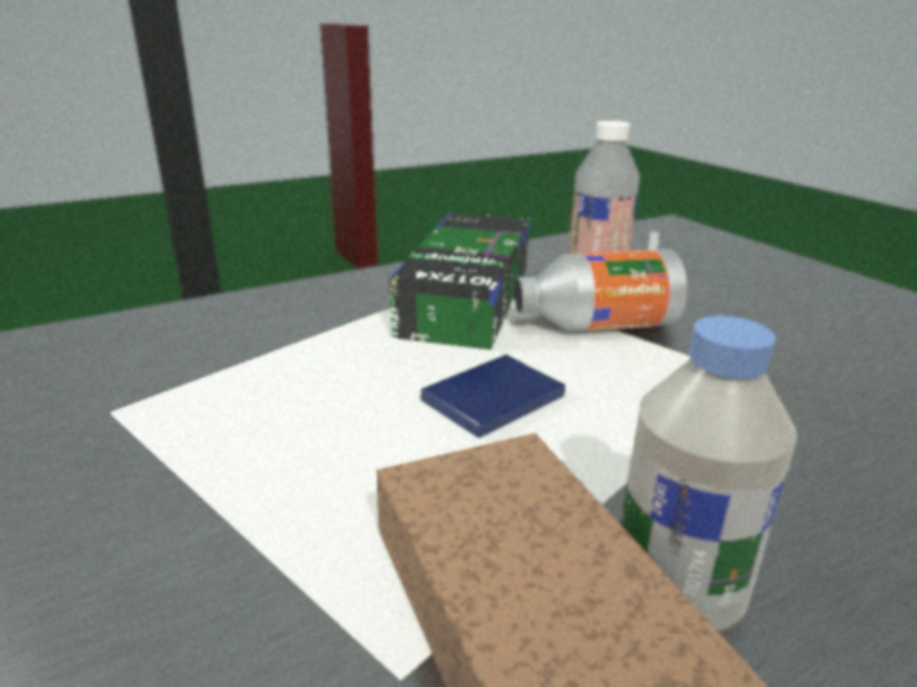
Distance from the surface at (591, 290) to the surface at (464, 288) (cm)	10 cm
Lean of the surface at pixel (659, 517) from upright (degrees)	0 degrees
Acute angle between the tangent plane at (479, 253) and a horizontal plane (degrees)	0 degrees
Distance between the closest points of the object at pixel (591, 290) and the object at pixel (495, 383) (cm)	5 cm
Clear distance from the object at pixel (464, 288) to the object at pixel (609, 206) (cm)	4 cm
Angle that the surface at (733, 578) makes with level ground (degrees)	90 degrees
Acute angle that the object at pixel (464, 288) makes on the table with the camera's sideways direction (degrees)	77 degrees
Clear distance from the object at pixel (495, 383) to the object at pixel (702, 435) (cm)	12 cm
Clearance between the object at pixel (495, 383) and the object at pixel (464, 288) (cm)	3 cm
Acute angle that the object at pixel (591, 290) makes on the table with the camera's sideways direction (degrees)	10 degrees
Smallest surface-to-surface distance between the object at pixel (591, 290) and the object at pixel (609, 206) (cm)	5 cm
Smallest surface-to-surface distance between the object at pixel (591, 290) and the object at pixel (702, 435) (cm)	22 cm
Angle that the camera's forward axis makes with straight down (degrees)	64 degrees
